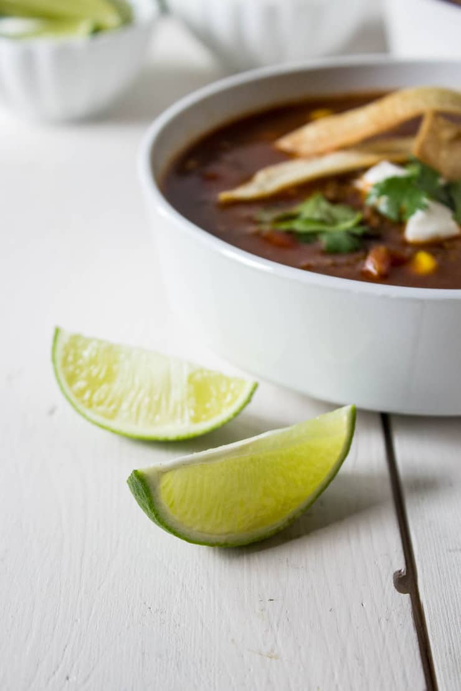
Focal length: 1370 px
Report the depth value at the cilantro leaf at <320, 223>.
~14.5 inches.
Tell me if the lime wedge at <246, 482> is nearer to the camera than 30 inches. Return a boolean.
True
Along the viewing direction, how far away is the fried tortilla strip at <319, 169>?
~15.5 inches.
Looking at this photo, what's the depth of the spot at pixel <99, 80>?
~19.8 inches.
